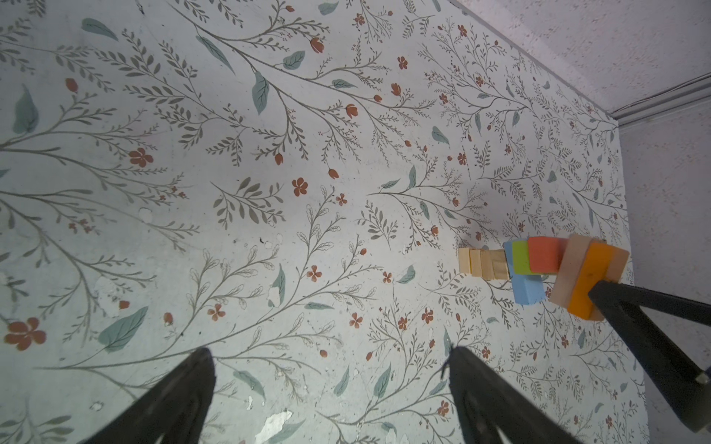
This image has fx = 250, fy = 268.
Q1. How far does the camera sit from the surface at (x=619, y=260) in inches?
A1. 8.1

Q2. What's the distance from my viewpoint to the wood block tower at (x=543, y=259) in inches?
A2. 8.8

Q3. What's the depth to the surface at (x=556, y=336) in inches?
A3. 15.0

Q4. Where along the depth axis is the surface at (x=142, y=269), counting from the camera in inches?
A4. 7.3

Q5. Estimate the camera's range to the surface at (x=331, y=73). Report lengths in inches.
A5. 10.8

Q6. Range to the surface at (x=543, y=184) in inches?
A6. 16.5

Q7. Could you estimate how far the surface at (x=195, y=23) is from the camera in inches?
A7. 8.8

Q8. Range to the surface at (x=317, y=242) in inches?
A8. 9.6

